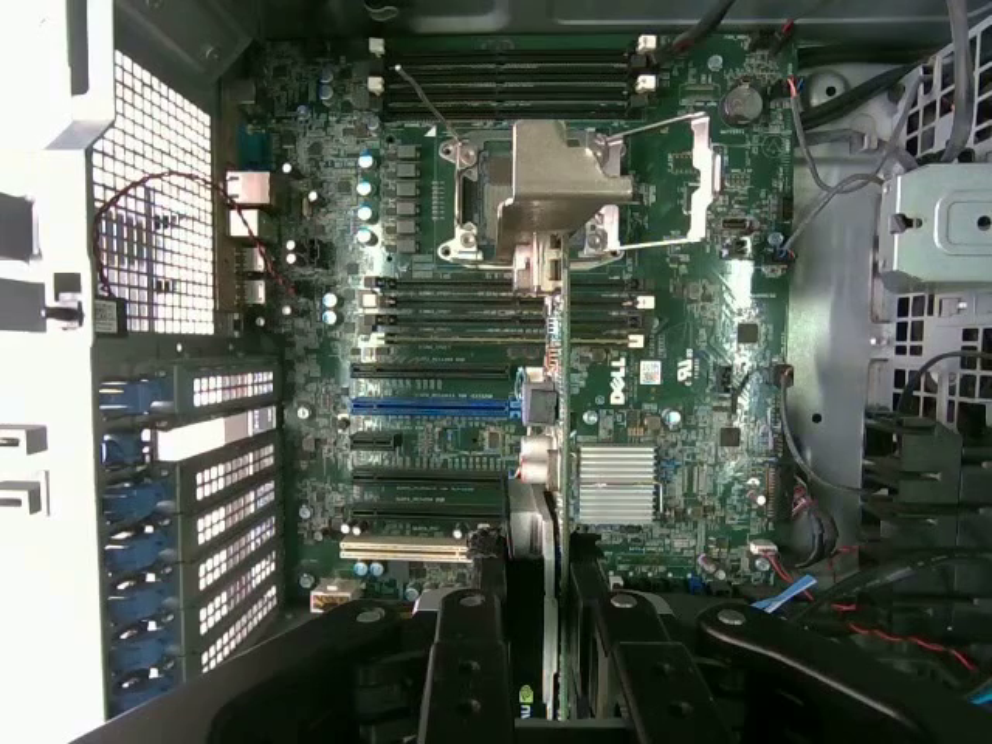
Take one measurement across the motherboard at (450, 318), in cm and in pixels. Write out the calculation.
True span ≈ 29.5 cm
Endpoints: (256, 322), (786, 312)
Span in the image = √((786 − 256)² + (322 − 312)²) = 530 px
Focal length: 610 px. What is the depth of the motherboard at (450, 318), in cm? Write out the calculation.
Depth = focal length × true span / span in the image = 610 × 29.5 / 530 = 34.0 cm
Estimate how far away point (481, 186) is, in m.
0.338
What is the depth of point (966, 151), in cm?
29.2
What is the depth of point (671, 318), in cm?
33.9
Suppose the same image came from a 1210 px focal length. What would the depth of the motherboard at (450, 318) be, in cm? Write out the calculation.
Depth = focal length × true span / span in the image = 1210 × 29.5 / 530 = 67.3 cm
